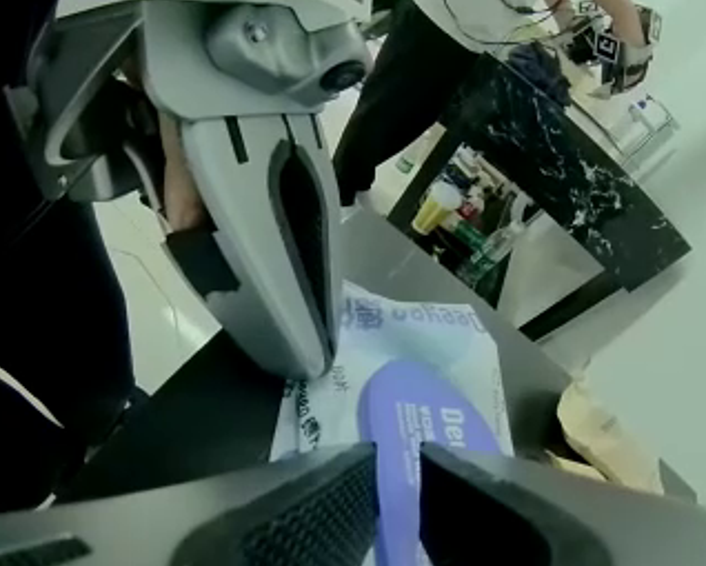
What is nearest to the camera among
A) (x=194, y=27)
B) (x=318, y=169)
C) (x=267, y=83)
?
(x=194, y=27)

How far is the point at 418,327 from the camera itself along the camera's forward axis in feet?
0.53

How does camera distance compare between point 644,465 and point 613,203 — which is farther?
point 613,203

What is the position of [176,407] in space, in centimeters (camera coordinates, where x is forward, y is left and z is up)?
(12.1, 7.0, -4.8)

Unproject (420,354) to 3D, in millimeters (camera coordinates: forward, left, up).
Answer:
(155, -32, -34)

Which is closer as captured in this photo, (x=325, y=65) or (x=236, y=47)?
(x=236, y=47)

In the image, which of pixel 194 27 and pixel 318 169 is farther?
pixel 318 169

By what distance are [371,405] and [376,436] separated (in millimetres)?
14

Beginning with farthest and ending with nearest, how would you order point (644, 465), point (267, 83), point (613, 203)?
point (613, 203), point (644, 465), point (267, 83)

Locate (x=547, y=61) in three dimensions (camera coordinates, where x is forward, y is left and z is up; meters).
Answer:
(0.457, -0.325, 0.390)

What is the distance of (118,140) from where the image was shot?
10.6 centimetres

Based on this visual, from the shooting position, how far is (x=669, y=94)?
2.468 ft

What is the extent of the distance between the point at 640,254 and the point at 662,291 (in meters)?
0.08

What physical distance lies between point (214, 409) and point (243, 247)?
0.07 meters

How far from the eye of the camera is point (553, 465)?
0.534 feet

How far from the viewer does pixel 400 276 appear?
0.21 meters

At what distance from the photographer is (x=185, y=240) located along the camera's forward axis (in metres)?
0.10

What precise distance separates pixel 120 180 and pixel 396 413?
0.15m

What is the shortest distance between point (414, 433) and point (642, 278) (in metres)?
0.62

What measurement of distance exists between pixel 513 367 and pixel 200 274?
20.0cm

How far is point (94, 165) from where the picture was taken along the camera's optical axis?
10.5cm

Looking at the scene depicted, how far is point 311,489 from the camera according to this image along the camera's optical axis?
7.4 centimetres

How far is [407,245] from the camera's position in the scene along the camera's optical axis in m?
0.23
